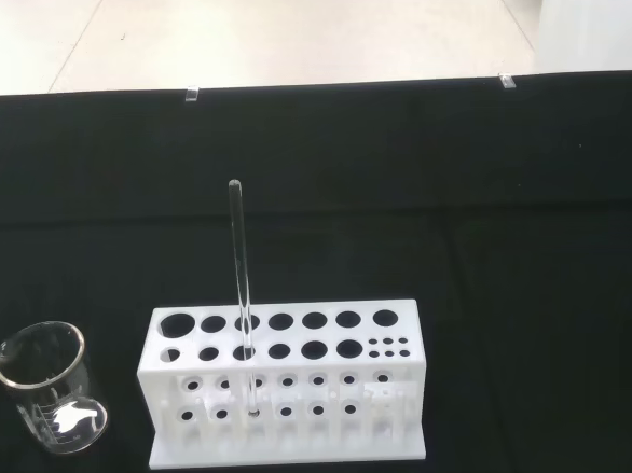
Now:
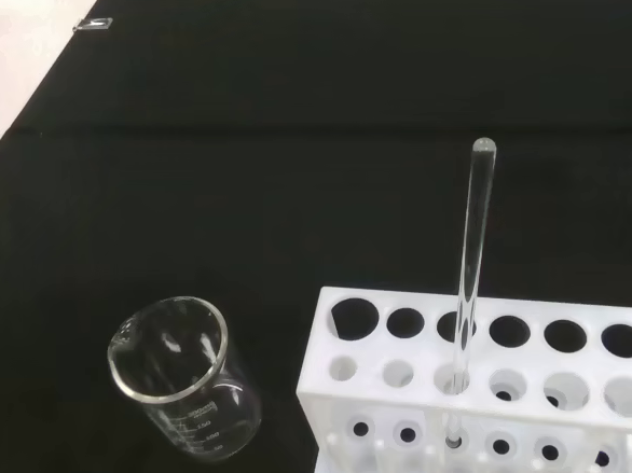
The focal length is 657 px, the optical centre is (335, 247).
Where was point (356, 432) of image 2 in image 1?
[184, 418]
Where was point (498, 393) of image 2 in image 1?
[274, 357]
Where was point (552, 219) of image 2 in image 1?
[321, 269]
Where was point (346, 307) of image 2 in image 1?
[172, 320]
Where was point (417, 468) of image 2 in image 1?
[228, 431]
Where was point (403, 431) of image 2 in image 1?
[219, 412]
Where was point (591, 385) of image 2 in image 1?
[329, 344]
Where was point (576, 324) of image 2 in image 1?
[321, 314]
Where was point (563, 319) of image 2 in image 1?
[313, 311]
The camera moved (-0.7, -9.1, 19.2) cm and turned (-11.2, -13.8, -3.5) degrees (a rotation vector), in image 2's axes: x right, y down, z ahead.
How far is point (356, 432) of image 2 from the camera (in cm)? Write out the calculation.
Same point in image 1: (184, 418)
Lens distortion: small
Without the rotation = (184, 418) rotated by (11.2, 13.8, 3.5) degrees = (341, 279)
Disparity in y = 279 - 432 = -153 px
Pixels from centre = 279 - 247 = 32 px
Depth = (focal length · move down - pixels from centre · move ahead) / disparity = (657 · (-9.1) - 32 · 19.2) / (-153) = (-5978.7 - 614.4) / (-153) = -6593.1 / (-153) = 43.1 cm
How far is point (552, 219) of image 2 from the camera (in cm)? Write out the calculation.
Same point in image 1: (321, 269)
Lens distortion: small
Without the rotation = (321, 269) rotated by (11.2, 13.8, 3.5) degrees = (486, 142)
Disparity in y = 142 - 219 = -77 px
Pixels from centre = 142 - 247 = -105 px
Depth = (focal length · move down - pixels from centre · move ahead) / disparity = (657 · (-9.1) - (-105) · 19.2) / (-77) = (-5978.7 - (-2016)) / (-77) = -3962.7 / (-77) = 51.5 cm
